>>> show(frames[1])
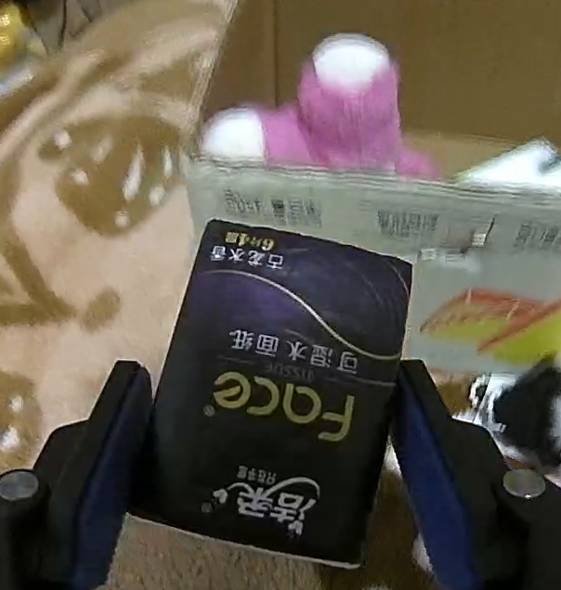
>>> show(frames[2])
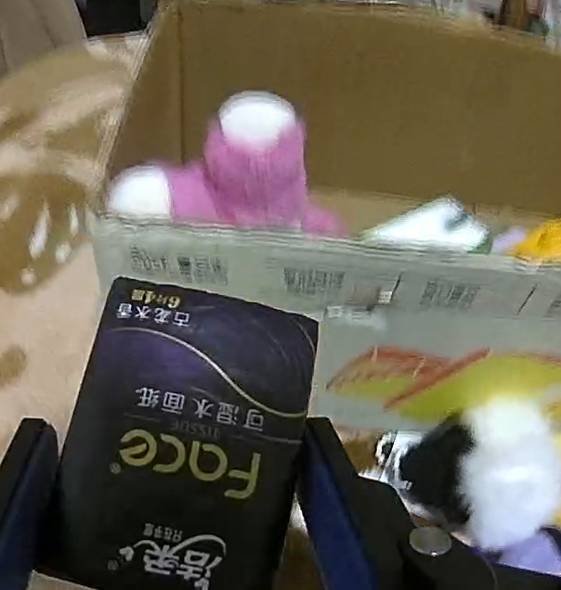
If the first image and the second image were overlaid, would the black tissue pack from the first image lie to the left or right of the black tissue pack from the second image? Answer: right
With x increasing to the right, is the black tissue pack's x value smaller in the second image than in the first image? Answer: yes
